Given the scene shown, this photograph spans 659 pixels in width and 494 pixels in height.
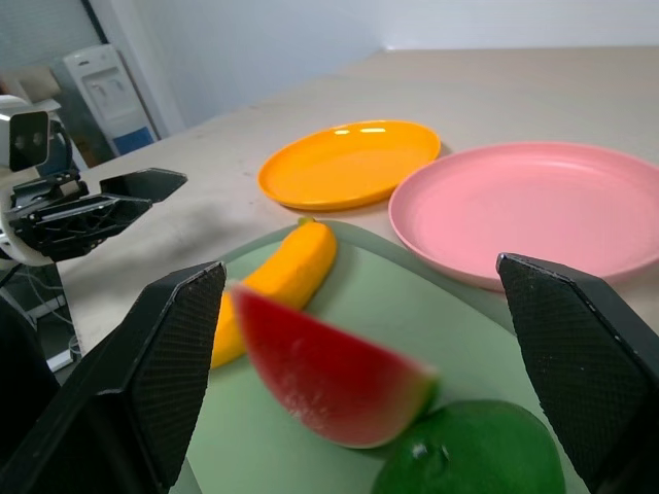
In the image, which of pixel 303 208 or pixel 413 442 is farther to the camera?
pixel 303 208

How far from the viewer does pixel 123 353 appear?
0.200ft

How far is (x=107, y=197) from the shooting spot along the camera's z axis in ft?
0.992

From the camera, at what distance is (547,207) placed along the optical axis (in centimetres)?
29.1

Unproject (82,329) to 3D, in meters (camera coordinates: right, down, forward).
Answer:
(-0.192, 0.067, 0.319)

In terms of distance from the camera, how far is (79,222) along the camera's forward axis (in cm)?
29.3

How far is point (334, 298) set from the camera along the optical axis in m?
0.273

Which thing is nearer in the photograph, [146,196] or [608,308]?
[608,308]

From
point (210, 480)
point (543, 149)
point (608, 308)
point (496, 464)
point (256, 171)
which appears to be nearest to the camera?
point (608, 308)

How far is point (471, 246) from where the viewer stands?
27.7 centimetres

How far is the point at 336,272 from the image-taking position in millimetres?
294

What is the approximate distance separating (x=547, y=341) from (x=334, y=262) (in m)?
0.227

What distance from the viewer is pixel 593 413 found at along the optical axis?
0.067m

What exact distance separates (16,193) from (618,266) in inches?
15.57

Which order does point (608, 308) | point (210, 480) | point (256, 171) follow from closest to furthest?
1. point (608, 308)
2. point (210, 480)
3. point (256, 171)

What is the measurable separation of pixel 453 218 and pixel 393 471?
0.671 ft

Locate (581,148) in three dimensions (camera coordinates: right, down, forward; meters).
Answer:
(0.209, -0.079, 0.325)

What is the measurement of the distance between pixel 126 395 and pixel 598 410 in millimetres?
73

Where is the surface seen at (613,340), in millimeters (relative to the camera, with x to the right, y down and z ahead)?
(45, 15, 63)

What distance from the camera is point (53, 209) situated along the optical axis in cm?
28.8

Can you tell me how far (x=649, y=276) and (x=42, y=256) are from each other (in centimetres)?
39.5

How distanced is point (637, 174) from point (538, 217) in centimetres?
7.7

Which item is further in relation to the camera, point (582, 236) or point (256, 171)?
point (256, 171)
